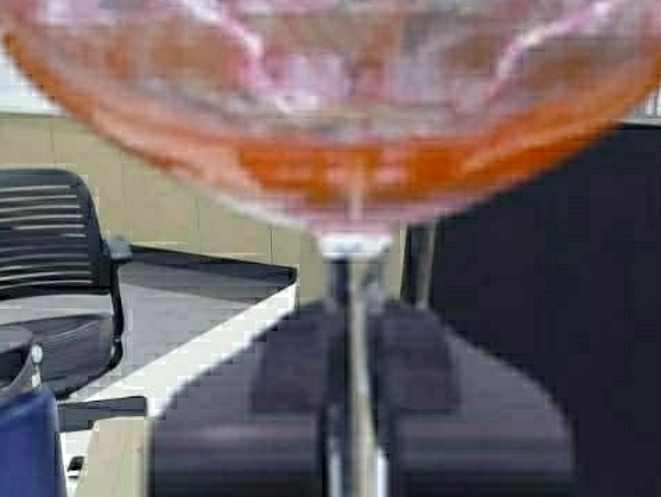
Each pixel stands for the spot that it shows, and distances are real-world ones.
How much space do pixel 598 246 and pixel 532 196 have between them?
5.6cm

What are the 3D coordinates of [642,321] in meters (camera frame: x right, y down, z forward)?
(0.207, 0.048, 0.607)

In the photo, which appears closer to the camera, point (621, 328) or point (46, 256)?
point (621, 328)

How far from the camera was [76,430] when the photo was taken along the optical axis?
43.54 inches

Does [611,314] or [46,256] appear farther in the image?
[46,256]

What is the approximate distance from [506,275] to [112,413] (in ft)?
2.222

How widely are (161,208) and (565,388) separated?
3894mm

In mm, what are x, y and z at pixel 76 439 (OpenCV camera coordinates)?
(-297, 222, 1083)

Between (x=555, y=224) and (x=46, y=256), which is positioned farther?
(x=46, y=256)

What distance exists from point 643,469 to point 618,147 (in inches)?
8.69

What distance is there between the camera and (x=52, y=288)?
87.06 inches

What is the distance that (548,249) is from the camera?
0.602 metres

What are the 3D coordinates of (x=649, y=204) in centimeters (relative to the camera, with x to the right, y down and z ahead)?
(20.7, -2.9, 59.7)

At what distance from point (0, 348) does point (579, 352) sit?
1.492 feet

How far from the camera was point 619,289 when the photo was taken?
1.985ft

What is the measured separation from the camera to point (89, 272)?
2243 millimetres

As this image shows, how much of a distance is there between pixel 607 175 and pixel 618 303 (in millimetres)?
85

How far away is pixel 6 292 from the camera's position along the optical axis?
86.03 inches

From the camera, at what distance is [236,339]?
1.364 meters

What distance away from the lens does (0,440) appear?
2.463ft

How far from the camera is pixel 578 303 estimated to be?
1.991ft
